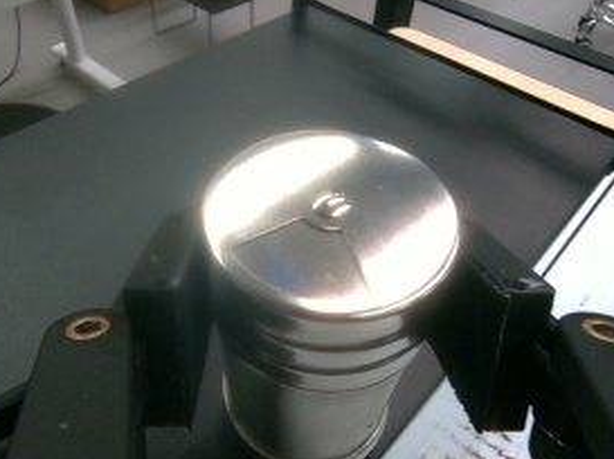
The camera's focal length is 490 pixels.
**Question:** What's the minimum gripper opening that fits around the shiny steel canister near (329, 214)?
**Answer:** ~2.9 centimetres

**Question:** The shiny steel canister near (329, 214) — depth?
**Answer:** ~6.4 centimetres

